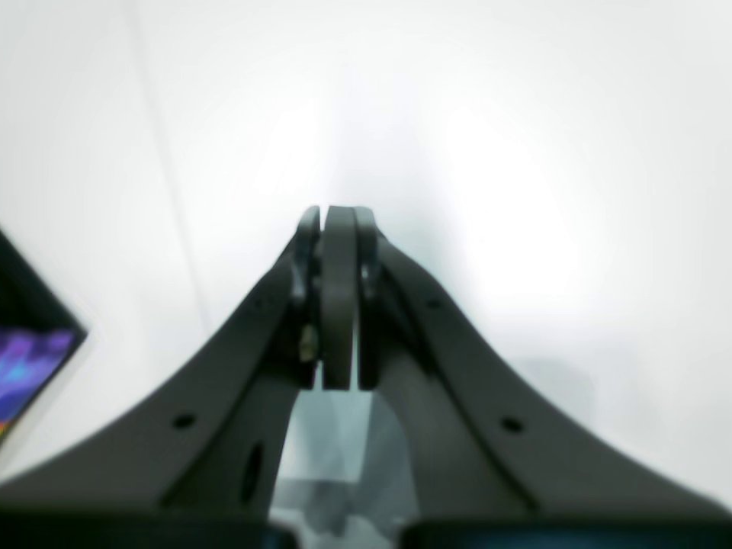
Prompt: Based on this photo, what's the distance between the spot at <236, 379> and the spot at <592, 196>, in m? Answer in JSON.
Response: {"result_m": 0.166}

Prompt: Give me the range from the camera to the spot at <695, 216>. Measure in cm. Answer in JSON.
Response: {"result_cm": 17.1}

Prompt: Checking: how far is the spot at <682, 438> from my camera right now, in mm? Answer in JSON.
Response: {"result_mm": 175}

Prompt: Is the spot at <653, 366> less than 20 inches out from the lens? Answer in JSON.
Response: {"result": true}

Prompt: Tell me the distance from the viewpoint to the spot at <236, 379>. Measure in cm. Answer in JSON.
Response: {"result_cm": 6.6}

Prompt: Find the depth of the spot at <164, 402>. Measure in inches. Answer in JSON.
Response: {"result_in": 2.4}

